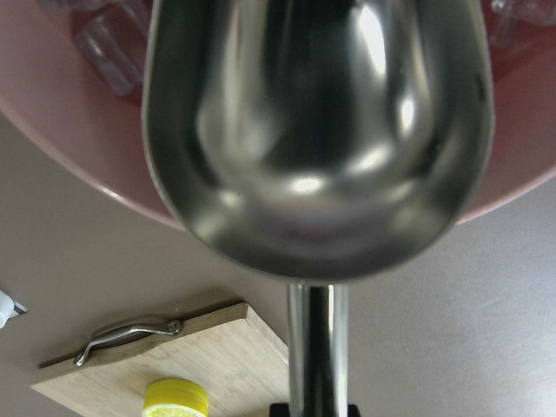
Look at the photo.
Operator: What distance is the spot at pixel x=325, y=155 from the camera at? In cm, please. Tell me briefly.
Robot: The spot at pixel x=325, y=155 sits 10.1 cm from the camera.
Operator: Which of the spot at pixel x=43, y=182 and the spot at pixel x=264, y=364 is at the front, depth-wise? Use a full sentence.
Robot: Of the spot at pixel x=264, y=364 and the spot at pixel x=43, y=182, the one nearer the lens is the spot at pixel x=43, y=182.
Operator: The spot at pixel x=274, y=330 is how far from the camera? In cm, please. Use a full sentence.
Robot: The spot at pixel x=274, y=330 lies at roughly 34.5 cm from the camera.
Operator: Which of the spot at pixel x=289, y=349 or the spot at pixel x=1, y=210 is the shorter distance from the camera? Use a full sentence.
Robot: For the spot at pixel x=289, y=349 versus the spot at pixel x=1, y=210, closer to the camera is the spot at pixel x=289, y=349.
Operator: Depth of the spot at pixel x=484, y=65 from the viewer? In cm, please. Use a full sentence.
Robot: The distance from the camera to the spot at pixel x=484, y=65 is 10.6 cm.
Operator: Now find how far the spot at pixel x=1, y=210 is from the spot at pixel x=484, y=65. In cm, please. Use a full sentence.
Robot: The segment joining the spot at pixel x=484, y=65 and the spot at pixel x=1, y=210 has a length of 28.7 cm.
